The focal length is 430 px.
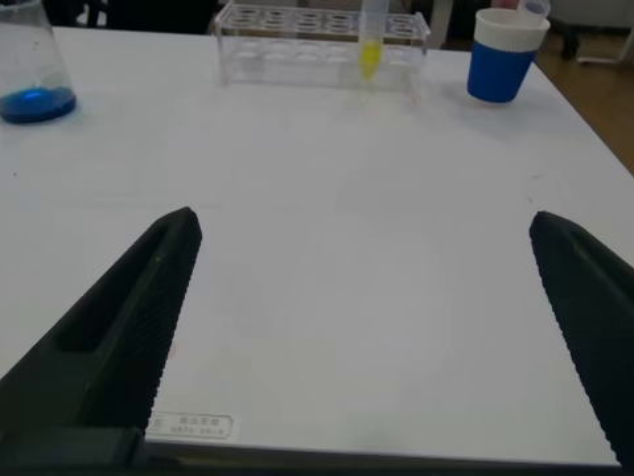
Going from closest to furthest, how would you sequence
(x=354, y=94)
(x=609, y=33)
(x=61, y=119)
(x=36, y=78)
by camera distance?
1. (x=36, y=78)
2. (x=61, y=119)
3. (x=354, y=94)
4. (x=609, y=33)

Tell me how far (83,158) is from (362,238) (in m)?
0.27

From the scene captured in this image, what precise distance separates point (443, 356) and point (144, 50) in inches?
22.29

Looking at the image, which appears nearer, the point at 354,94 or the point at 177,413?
the point at 177,413

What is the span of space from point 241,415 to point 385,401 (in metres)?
0.08

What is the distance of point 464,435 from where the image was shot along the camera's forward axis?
0.715ft

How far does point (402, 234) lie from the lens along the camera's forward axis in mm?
332

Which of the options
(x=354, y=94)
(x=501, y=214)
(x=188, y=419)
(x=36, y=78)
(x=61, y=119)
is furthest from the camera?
(x=354, y=94)

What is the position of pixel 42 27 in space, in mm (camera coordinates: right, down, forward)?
(-251, -193, 401)

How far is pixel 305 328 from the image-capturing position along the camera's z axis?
266 mm

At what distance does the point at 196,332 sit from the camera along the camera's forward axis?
0.859ft

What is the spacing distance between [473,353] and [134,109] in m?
0.42

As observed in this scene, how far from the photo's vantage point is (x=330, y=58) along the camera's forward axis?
1.710 feet

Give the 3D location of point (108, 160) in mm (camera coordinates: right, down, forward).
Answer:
(-189, -70, 397)

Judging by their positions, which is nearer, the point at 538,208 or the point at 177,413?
the point at 177,413

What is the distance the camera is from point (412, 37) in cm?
50.0

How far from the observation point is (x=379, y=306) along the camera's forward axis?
27.9 cm

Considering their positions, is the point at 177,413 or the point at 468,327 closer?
the point at 177,413

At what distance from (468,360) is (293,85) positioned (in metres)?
0.40

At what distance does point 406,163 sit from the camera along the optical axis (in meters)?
0.41

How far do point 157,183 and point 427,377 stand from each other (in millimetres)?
272

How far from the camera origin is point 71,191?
0.36 m

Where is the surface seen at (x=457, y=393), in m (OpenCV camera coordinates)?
(0.079, 0.087, 0.235)
